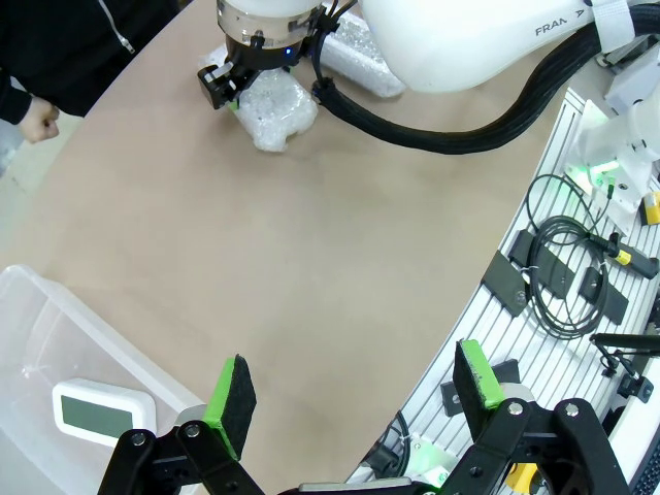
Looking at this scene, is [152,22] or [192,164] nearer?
[192,164]

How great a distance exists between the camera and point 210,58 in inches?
16.44

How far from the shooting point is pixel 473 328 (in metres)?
0.61

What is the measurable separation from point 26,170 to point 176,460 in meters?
1.82

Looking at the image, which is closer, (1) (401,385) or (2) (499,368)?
(1) (401,385)

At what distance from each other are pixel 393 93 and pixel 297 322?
32.1 cm

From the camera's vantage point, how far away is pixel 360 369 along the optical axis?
0.44m

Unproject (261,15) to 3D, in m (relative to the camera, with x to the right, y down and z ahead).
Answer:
(-0.054, -0.186, 0.251)

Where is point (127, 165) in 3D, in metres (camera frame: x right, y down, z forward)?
(-0.273, -0.117, 0.446)

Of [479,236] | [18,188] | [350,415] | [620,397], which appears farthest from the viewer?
[18,188]

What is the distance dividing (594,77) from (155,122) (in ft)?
7.34

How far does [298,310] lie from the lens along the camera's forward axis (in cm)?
44.4

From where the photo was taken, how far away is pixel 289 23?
0.27 metres

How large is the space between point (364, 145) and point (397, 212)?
9.8cm

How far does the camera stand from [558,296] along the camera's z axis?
618 mm

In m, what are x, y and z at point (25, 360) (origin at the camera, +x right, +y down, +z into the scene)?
(-0.442, 0.158, 0.396)

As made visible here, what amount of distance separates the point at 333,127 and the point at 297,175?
8.3 centimetres

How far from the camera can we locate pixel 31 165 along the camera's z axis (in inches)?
49.85

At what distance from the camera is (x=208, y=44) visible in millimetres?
474

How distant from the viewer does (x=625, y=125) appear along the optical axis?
51.4 centimetres

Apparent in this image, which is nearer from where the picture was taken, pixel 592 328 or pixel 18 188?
pixel 592 328

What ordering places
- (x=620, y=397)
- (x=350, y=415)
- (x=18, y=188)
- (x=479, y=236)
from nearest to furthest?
1. (x=350, y=415)
2. (x=479, y=236)
3. (x=620, y=397)
4. (x=18, y=188)

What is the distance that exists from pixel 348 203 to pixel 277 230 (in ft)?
0.30
